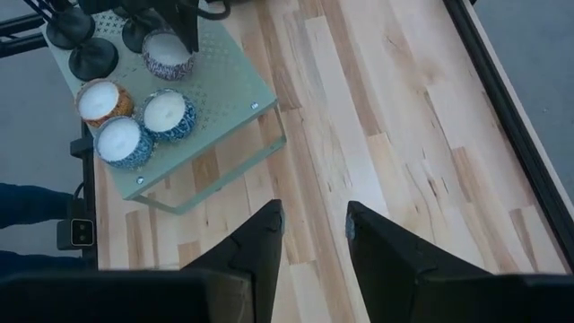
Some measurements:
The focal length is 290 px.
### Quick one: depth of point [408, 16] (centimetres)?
I'd estimate 56.2 cm.

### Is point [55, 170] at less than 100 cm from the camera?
nope

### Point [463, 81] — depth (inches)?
It's roughly 20.3 in from the lens.

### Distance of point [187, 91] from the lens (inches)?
It's about 15.3 in away.

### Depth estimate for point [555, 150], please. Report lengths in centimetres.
It's 129.5 cm away.

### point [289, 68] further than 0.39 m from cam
yep

